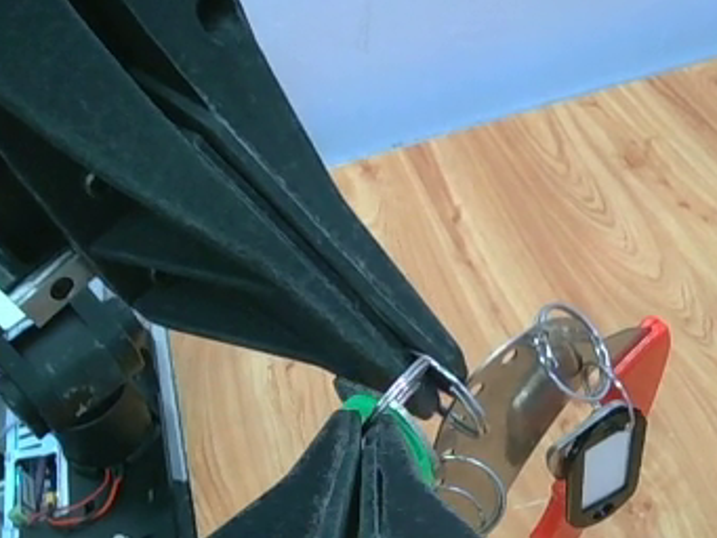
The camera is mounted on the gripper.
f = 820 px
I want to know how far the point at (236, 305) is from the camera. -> 7.2 in.
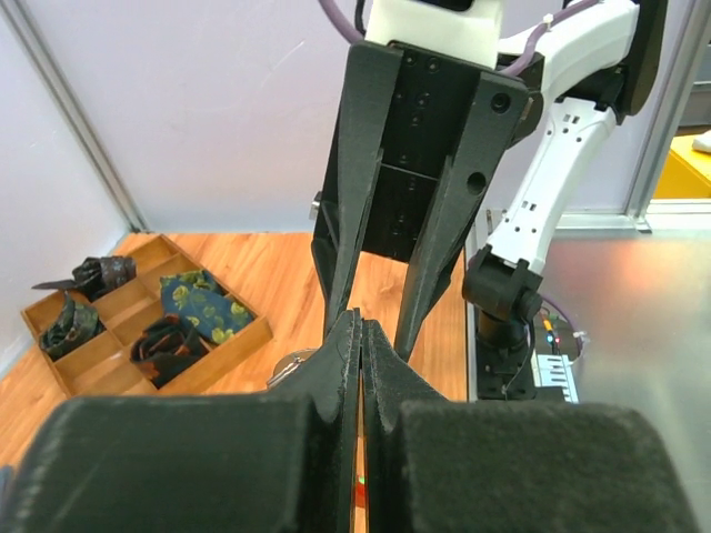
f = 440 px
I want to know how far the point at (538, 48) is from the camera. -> 13.5 in.
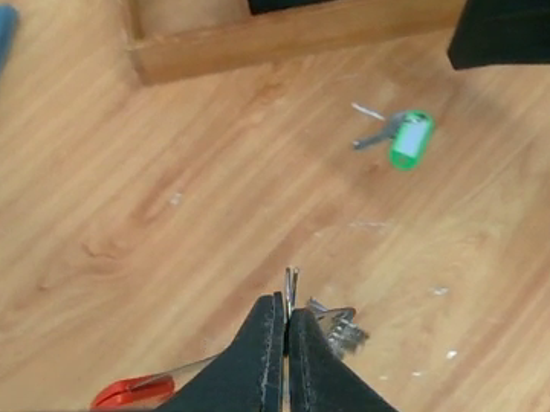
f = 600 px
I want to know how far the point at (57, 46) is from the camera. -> 19.3 in.
